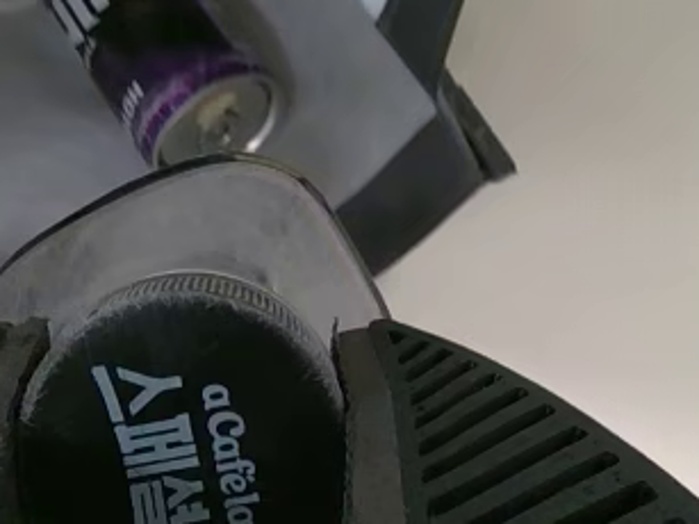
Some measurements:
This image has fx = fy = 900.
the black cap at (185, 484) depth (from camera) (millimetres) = 97
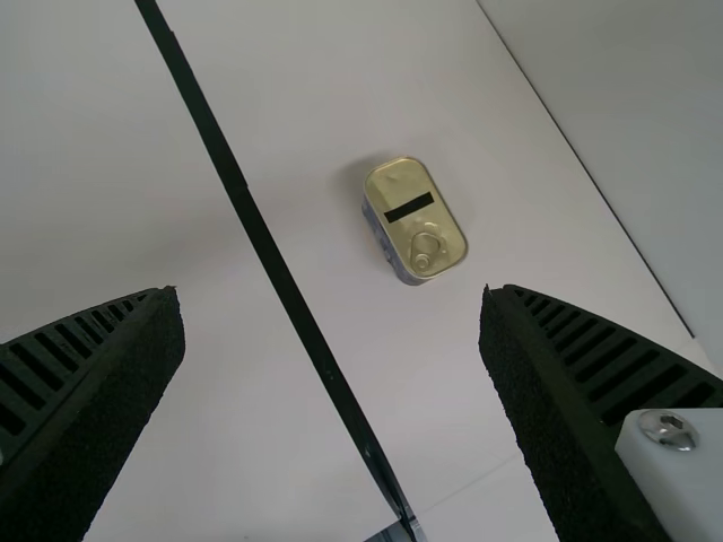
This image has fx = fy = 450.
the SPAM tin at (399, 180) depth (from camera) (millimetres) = 361
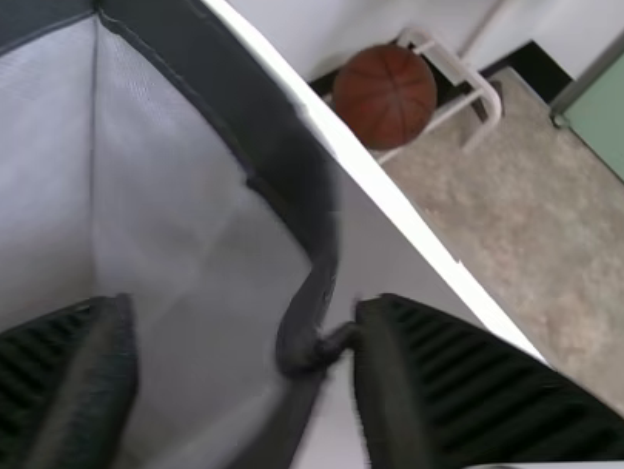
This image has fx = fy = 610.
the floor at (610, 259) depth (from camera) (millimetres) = 1751
